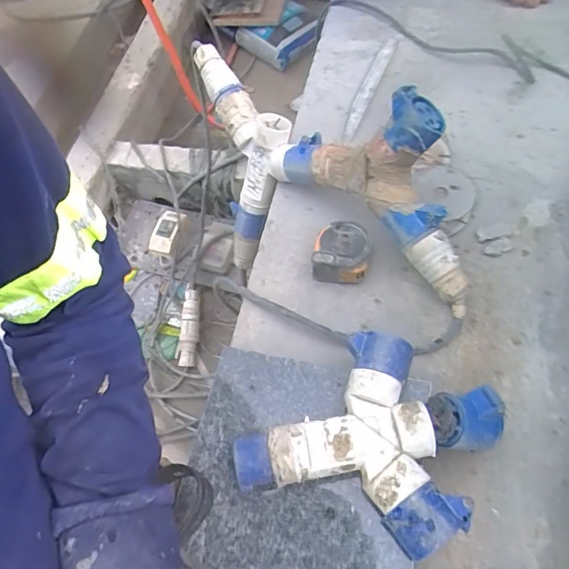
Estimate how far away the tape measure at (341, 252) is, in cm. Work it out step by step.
Edge pixels: (341, 221), (341, 284)
True size ≈ 7.6 cm
Apparent size = 284 − 221 = 63 px
Focal length ≈ 480 px
Distance from the camera = focal length × true size / apparent size = 480 × 7.6 / 63 = 57.9 cm
